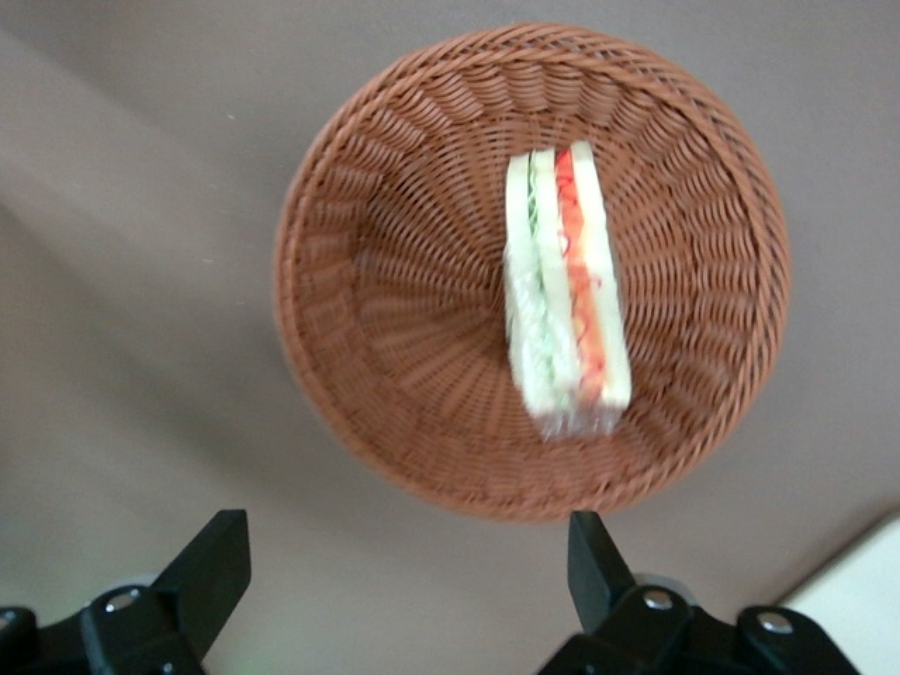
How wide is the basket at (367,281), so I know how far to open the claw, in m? About 0.287 m.
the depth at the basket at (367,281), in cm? Roughly 36.7 cm.
